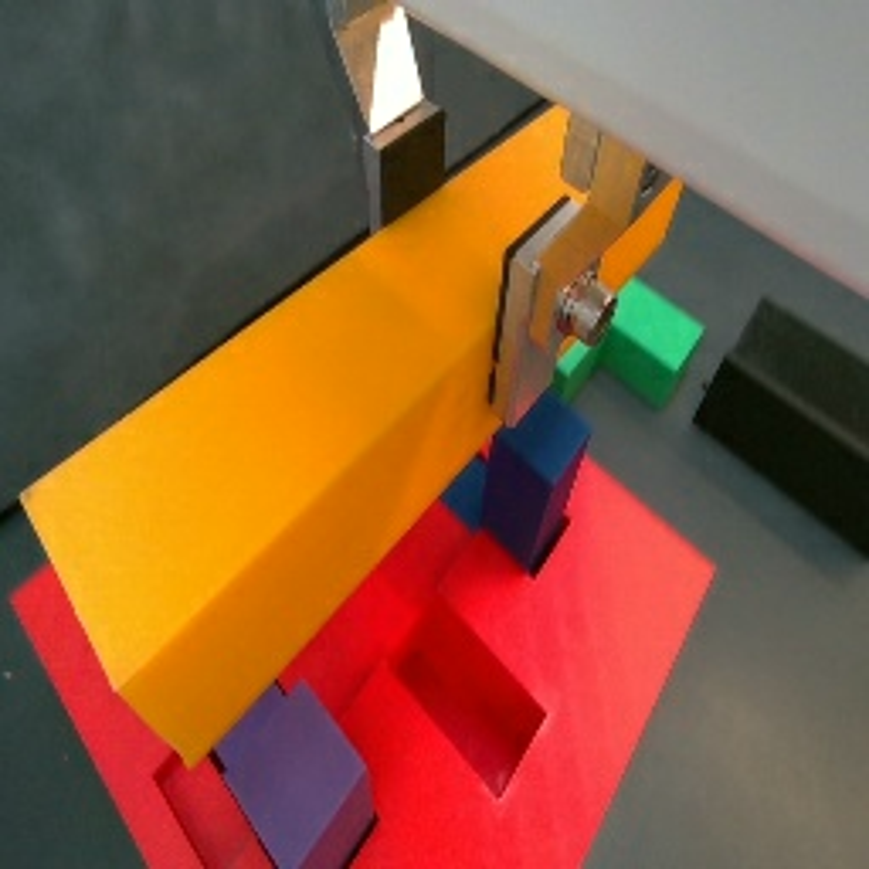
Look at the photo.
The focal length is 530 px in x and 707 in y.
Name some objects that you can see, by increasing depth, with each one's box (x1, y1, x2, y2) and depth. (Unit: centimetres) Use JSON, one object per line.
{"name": "blue block", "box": [217, 682, 373, 869], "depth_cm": 15.4}
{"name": "blue block", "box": [482, 394, 591, 574], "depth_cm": 20.9}
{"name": "red board with slots", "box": [14, 462, 713, 869], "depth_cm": 25.8}
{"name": "blue block", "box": [441, 458, 485, 530], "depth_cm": 28.1}
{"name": "black rectangular block", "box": [696, 299, 869, 553], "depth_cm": 31.7}
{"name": "green block", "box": [553, 343, 604, 404], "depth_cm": 35.1}
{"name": "green block", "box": [601, 278, 703, 407], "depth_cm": 36.2}

